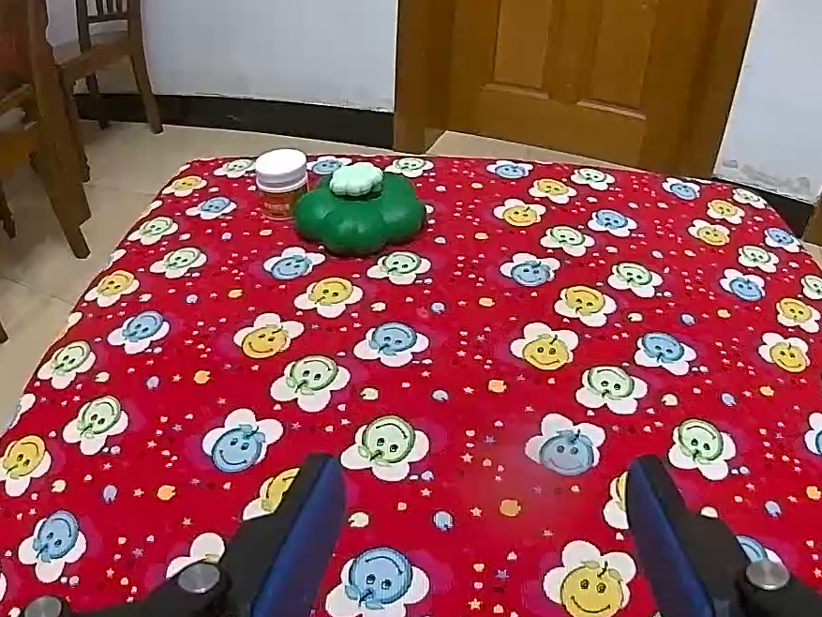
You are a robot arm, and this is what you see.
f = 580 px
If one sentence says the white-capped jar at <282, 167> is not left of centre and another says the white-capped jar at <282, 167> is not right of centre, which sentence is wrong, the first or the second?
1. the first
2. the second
1
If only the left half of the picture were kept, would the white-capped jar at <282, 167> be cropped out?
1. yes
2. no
2
